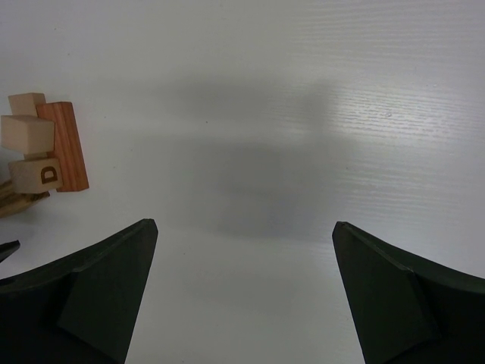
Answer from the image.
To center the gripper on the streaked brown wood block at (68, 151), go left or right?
Left
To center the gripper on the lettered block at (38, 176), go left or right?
Left
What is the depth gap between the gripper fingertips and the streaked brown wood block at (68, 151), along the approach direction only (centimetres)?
13.9 cm
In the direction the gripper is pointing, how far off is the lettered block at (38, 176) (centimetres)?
10.6 cm
